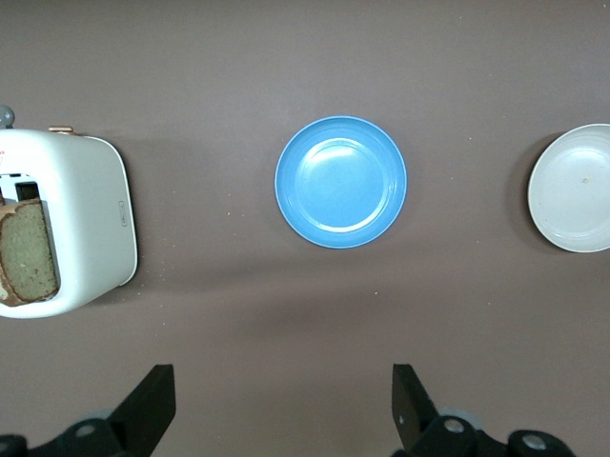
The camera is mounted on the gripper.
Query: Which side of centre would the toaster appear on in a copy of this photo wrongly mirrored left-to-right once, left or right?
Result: right
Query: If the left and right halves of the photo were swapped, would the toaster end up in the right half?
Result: yes
